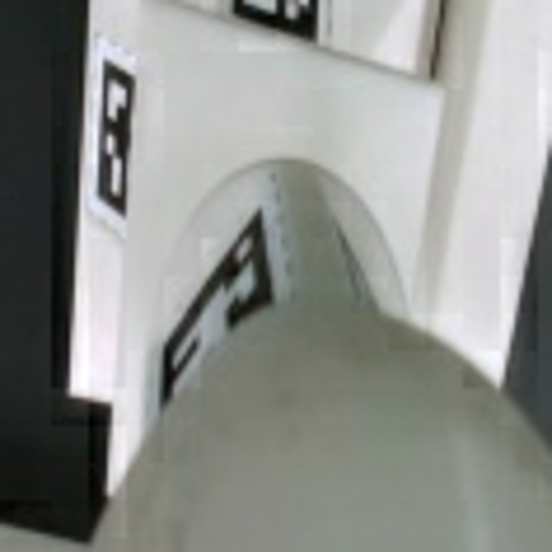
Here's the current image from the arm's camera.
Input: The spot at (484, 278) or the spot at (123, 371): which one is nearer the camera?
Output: Looking at the spot at (484, 278) and the spot at (123, 371), the camera sits closer to the spot at (123, 371).
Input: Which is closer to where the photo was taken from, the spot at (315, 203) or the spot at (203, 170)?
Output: Of the spot at (315, 203) and the spot at (203, 170), the shallower in depth is the spot at (315, 203).
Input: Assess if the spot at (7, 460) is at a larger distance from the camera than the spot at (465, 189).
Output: yes
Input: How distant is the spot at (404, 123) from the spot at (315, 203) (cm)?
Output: Measured point to point, the spot at (315, 203) and the spot at (404, 123) are 3.3 centimeters apart.
